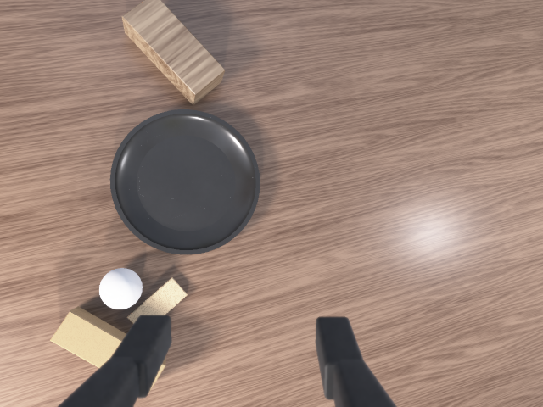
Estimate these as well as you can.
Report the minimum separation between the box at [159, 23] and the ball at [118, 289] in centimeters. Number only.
18.8
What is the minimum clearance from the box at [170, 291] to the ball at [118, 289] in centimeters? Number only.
0.8
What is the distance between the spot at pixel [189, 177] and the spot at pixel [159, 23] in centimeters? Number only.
16.2
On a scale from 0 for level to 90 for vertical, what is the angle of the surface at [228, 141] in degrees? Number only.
29
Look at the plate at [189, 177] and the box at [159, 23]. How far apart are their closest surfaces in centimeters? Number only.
1.0
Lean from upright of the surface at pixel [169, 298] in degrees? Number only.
90
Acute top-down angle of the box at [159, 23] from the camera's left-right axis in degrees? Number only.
45
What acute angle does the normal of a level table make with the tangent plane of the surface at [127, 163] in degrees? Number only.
61
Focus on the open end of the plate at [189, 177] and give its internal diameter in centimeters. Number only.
14.5
